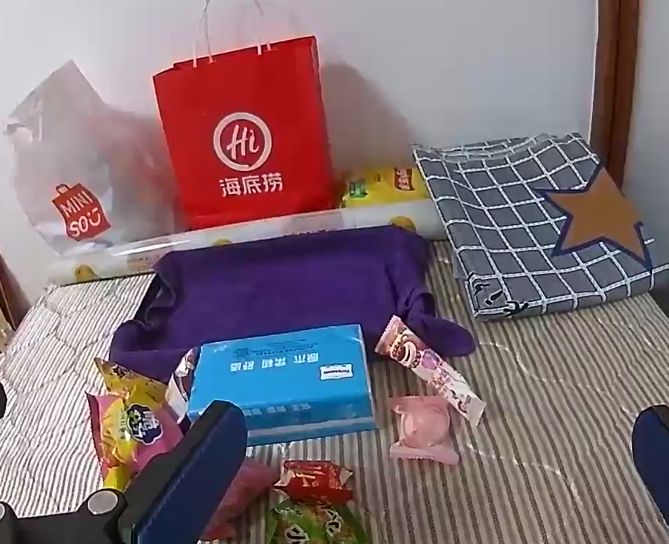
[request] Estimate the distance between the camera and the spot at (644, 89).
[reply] about 54.9 centimeters
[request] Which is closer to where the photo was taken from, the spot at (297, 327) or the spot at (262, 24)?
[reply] the spot at (297, 327)
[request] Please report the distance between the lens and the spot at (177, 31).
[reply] about 62.5 centimeters
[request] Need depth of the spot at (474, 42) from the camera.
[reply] about 62.2 centimeters
